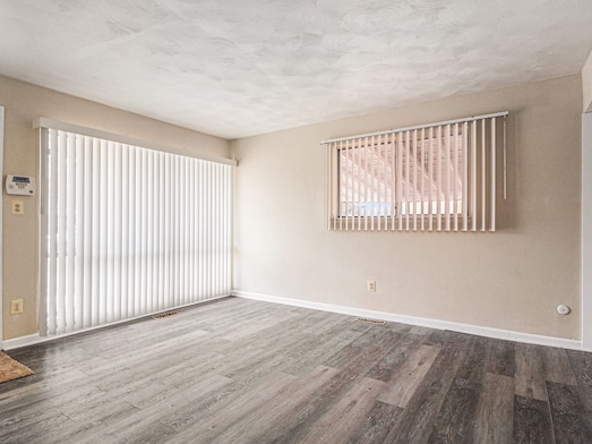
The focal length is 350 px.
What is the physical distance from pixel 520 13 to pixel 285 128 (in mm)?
3141

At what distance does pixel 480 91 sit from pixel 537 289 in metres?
2.05

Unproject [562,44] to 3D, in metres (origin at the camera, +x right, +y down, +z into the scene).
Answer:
(2.02, -1.35, 2.80)

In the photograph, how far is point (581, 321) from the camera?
11.1 ft

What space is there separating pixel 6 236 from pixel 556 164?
16.9 ft

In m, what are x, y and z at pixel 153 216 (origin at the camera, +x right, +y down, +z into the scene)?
(-1.81, -0.07, 4.35)

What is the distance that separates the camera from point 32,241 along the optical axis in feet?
10.7

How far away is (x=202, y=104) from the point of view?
395 centimetres

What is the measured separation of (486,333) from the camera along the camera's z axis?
12.3 feet

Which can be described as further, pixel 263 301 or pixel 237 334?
pixel 263 301

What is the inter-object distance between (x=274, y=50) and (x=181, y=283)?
3285 millimetres

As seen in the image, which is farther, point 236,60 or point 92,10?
point 236,60

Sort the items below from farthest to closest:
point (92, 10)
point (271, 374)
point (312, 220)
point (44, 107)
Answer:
point (312, 220), point (44, 107), point (271, 374), point (92, 10)

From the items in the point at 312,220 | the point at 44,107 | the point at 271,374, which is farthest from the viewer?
the point at 312,220

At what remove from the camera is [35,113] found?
328cm

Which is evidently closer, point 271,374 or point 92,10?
point 92,10

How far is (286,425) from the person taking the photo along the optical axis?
2047 mm

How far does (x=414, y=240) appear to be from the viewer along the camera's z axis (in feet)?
13.6

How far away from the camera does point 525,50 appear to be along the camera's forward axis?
2876mm

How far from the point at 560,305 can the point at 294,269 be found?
2.93 metres

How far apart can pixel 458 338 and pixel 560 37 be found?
271 centimetres

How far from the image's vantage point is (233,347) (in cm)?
326

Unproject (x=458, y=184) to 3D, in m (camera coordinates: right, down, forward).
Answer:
(1.71, -0.40, 3.83)
